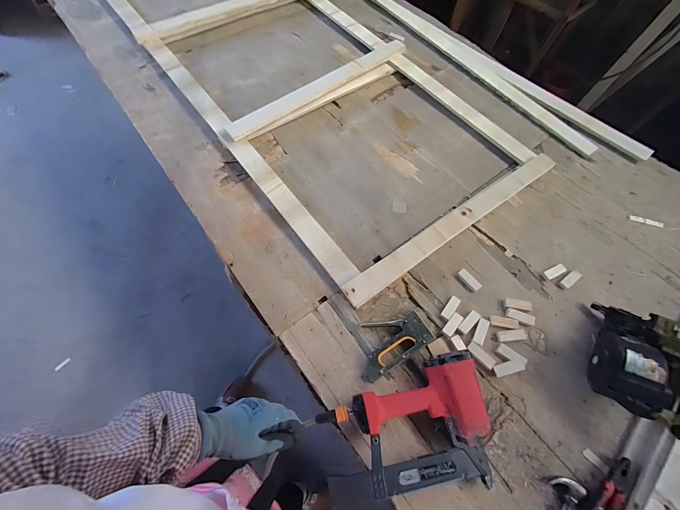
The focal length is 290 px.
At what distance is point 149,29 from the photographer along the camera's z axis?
107.3cm

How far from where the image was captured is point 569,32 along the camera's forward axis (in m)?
1.58

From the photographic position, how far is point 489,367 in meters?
0.65

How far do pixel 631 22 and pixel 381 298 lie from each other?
1807mm

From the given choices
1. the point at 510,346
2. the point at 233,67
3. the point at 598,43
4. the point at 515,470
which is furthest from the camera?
the point at 598,43

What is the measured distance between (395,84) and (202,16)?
80.1 centimetres

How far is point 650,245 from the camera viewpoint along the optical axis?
0.77m

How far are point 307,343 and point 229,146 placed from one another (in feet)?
2.05

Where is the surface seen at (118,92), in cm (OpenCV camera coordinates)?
(-74.5, -54.8, 98.7)

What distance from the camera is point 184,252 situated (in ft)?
4.58

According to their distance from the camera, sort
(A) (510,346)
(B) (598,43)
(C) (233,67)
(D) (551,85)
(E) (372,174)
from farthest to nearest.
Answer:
(D) (551,85)
(B) (598,43)
(C) (233,67)
(E) (372,174)
(A) (510,346)

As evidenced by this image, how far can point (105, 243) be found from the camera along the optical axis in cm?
140.5

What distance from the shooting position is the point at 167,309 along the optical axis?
4.314 ft

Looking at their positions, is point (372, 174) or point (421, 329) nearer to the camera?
point (421, 329)

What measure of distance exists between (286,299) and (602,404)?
740mm

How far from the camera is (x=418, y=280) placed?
0.75m

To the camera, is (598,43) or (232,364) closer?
(232,364)

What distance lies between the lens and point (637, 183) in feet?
2.77

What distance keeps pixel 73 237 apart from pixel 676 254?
2.32 m

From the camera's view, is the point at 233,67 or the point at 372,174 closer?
the point at 372,174

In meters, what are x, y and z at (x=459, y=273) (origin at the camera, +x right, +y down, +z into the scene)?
(0.308, 0.048, 0.750)

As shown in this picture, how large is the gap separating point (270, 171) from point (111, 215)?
1136 millimetres

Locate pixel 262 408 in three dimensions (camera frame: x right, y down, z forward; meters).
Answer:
(-0.107, 0.214, 0.406)
